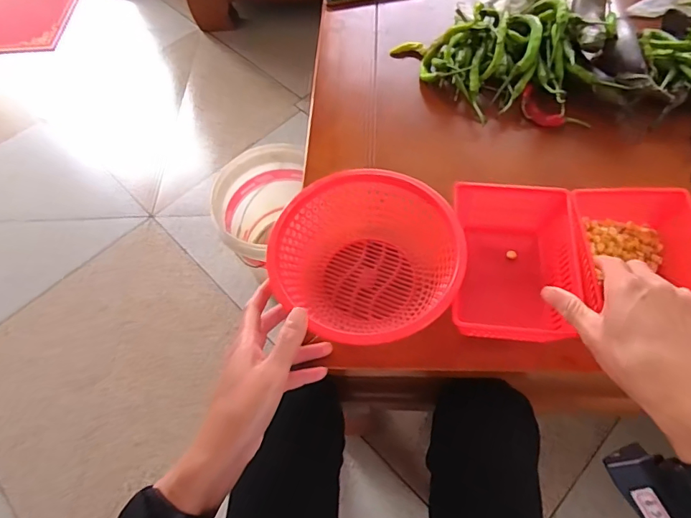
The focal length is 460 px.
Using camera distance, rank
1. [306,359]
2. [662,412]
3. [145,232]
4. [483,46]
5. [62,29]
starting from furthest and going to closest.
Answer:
[62,29], [145,232], [483,46], [306,359], [662,412]

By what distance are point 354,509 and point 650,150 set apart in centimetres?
75.5

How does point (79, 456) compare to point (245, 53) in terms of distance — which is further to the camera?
point (245, 53)

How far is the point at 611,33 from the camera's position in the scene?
0.561 m

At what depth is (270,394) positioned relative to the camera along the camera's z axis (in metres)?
0.350

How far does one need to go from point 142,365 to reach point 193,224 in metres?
0.384

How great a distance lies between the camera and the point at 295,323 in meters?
0.373

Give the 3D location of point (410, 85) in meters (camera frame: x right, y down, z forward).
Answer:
(0.094, -0.249, 0.652)

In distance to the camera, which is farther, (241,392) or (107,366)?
(107,366)

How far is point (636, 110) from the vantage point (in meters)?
0.561

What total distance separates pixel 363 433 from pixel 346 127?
23.19 inches

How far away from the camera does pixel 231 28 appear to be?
157.5 centimetres

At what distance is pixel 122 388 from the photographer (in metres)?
0.995

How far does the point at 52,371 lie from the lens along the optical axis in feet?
3.274

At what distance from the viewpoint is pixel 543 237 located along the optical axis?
18.79 inches

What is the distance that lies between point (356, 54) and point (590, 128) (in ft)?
1.105

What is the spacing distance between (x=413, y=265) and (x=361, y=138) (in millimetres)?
208

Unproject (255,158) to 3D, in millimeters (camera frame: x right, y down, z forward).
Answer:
(-202, -226, 1032)

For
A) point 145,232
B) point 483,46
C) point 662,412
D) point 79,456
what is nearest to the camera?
point 662,412

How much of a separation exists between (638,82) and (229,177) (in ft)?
2.472

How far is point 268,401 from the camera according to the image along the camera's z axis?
0.350 m

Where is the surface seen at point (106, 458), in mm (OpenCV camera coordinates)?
(-490, 410, 958)
